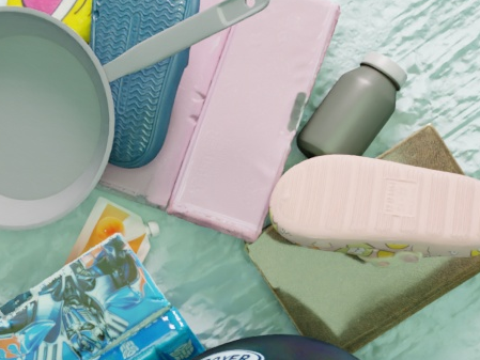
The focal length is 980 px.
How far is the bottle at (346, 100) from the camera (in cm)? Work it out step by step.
Edge pixels: (385, 56), (310, 157)
Actual size: about 11.7 cm
Apparent size = sqrt((385 - 310)^2 + (157 - 56)^2) = 126 px
Distance from the camera = focal length * actual size / apparent size = 980 * 11.7 / 126 = 91.0 cm
